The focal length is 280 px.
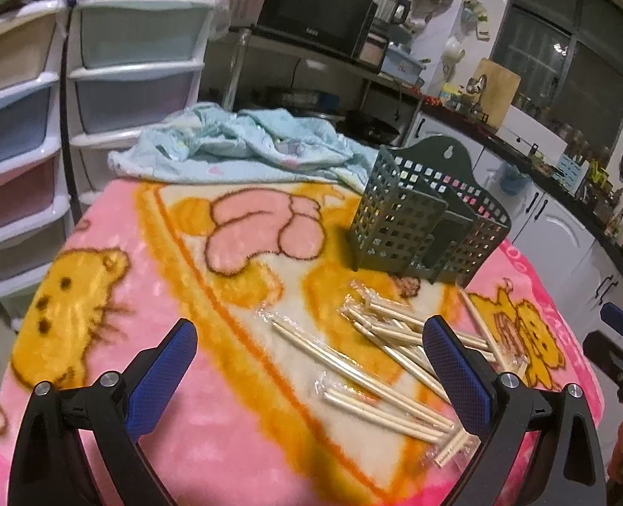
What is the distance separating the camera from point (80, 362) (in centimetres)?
13.3

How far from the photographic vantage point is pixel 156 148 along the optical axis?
1.129 ft

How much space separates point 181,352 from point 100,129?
2.154 feet

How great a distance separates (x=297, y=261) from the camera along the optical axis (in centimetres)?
28.3

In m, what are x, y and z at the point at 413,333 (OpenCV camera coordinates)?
(0.091, 0.072, 0.228)

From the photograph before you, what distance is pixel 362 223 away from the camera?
30.5 centimetres

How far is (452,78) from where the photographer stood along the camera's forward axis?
5.036ft

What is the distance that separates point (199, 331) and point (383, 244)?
0.646 ft

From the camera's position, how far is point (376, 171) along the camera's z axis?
0.961ft

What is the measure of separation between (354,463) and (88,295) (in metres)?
0.242

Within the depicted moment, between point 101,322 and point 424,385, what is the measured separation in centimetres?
27.2

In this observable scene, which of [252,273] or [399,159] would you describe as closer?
[252,273]

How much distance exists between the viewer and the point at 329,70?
119.8 cm

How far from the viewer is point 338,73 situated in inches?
49.23

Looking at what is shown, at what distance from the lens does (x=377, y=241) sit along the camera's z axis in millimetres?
286

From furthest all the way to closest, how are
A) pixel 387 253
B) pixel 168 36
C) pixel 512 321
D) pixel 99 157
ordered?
pixel 99 157, pixel 168 36, pixel 512 321, pixel 387 253

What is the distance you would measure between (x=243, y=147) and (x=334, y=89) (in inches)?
47.13

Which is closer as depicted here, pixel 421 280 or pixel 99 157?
pixel 421 280

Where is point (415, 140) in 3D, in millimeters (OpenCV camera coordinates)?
(602, -646, 1425)

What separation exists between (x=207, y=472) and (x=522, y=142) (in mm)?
2156

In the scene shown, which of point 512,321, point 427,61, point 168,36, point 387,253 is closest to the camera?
point 387,253

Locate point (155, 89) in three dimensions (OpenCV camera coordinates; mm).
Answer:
(-362, -381, 486)

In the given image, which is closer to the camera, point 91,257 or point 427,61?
point 91,257
